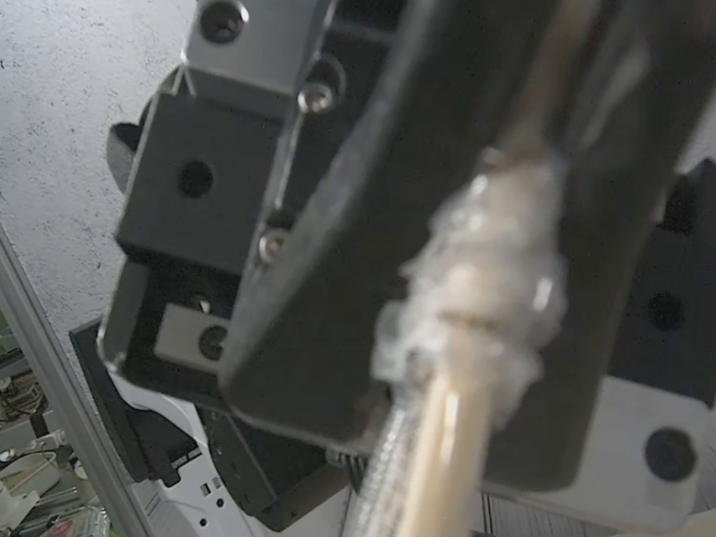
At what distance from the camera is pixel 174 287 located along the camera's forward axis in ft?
0.365

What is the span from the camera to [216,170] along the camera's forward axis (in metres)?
0.109

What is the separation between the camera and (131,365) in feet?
0.362

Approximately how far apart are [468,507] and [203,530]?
1.367 feet

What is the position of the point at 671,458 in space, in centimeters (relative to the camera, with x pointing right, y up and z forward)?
(4.7, -2.7, 9.7)

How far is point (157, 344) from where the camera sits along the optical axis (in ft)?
0.358

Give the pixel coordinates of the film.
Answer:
(484,268)

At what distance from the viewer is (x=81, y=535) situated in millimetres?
820

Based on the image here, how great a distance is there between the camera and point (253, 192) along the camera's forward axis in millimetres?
110

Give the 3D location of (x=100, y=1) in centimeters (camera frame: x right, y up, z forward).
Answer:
(-24.0, 22.3, 62.0)

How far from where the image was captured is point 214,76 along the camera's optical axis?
0.108 metres

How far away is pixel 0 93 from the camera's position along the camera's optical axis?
0.636m
